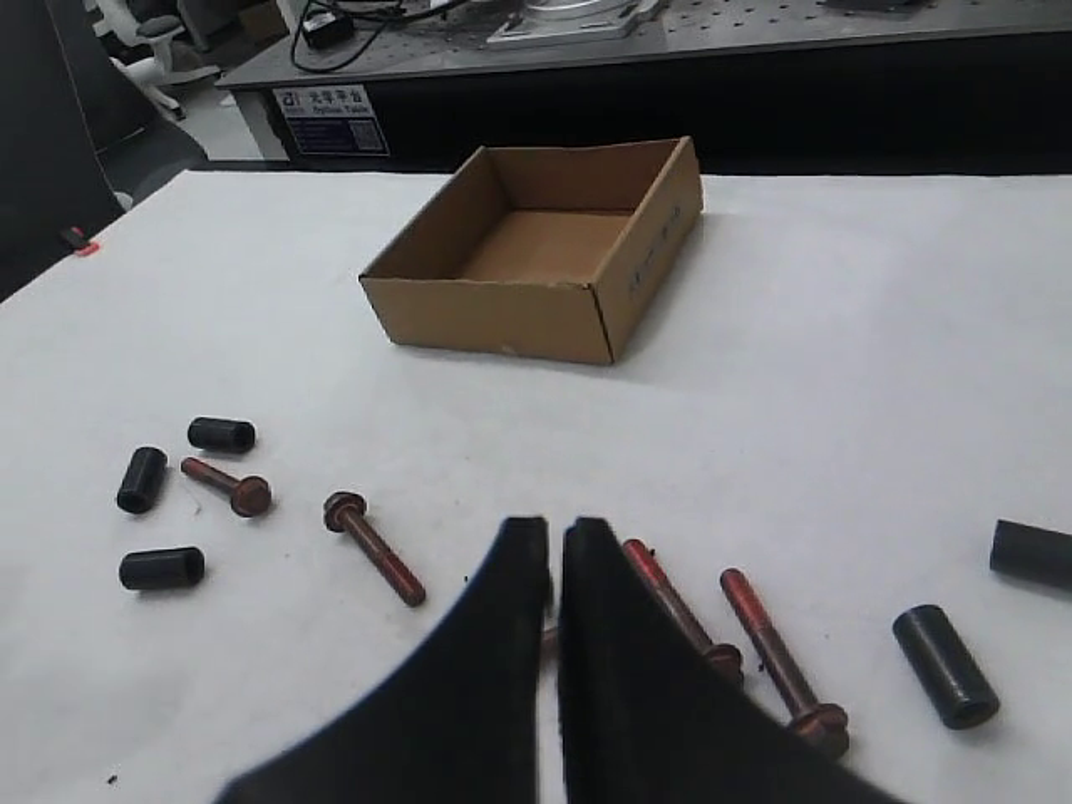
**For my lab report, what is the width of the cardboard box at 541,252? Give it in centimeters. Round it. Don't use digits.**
eighteen centimetres

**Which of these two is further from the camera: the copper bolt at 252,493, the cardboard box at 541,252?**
the cardboard box

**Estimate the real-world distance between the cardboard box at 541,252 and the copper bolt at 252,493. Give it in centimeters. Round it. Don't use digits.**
twenty-three centimetres

